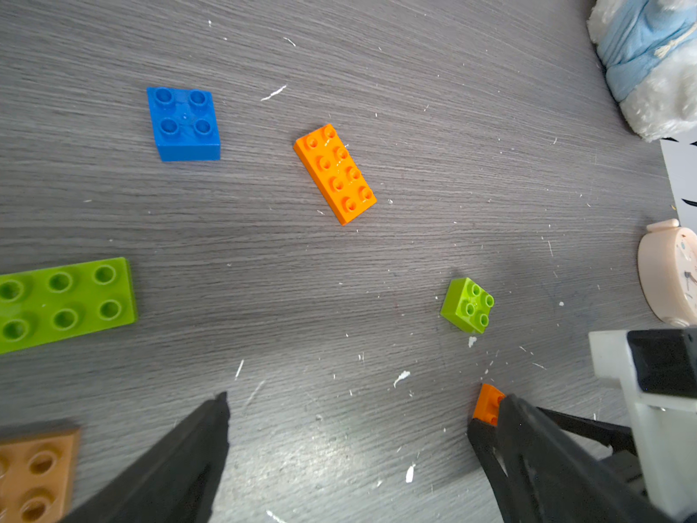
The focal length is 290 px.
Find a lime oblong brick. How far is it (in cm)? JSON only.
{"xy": [44, 314], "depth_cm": 13.0}
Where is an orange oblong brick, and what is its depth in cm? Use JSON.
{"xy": [486, 400], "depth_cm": 23.6}
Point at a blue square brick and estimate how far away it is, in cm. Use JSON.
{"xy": [187, 137], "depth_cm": 16.1}
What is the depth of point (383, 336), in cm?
21.4
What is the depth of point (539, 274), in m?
0.307
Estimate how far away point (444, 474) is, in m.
0.216
